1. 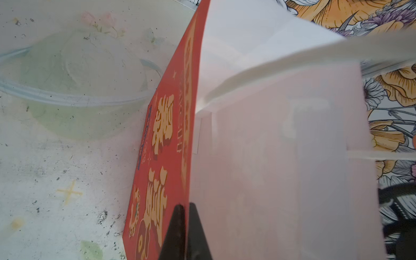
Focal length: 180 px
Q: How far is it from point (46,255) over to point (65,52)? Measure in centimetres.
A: Approximately 28.8 centimeters.
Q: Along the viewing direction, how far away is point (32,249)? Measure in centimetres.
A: Approximately 22.2 centimeters.
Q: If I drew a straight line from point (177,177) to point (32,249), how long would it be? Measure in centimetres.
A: Approximately 27.6 centimeters.
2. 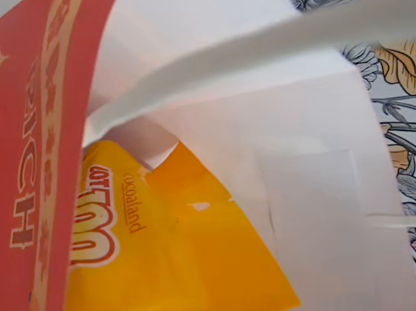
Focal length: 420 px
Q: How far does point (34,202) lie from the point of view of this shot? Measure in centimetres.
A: Approximately 9.4 centimeters.
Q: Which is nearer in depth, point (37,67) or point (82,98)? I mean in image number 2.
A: Point (82,98).
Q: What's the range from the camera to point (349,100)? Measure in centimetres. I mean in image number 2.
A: Approximately 23.0 centimeters.
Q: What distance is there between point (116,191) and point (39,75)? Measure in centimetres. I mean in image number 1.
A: Approximately 21.2 centimeters.
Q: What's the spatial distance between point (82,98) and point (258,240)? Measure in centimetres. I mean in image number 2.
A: Approximately 15.2 centimeters.
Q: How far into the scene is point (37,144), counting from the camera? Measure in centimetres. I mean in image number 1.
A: Approximately 23.6 centimeters.
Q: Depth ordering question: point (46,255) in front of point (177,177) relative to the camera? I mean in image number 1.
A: No.
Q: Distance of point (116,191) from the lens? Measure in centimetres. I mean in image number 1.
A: Approximately 28.6 centimeters.
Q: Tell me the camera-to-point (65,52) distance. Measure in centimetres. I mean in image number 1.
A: Approximately 27.1 centimeters.
